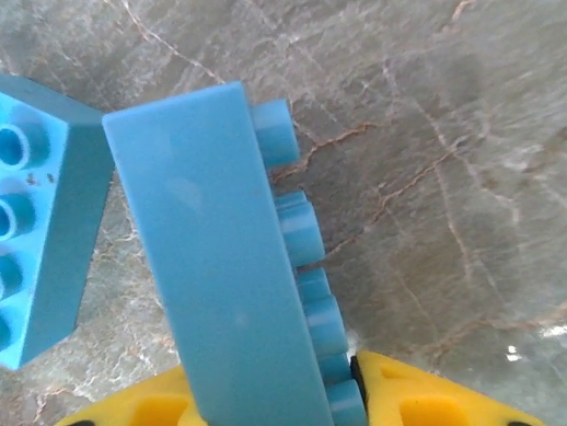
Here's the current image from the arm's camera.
**What's the camera depth reading for pixel (424, 307)? Reply in plain English.**
Looks like 9.5 cm.

**Judging from the image, how far is pixel (44, 370) from pixel (222, 59)? Reply in plain English.**
Roughly 10.5 cm in a straight line.

**What's farther from the viewpoint: pixel (520, 239) or pixel (97, 307)? Reply in plain English.**
Pixel (97, 307), I'd say.

**does the camera sit more than 14 cm from pixel (222, 59)**
No

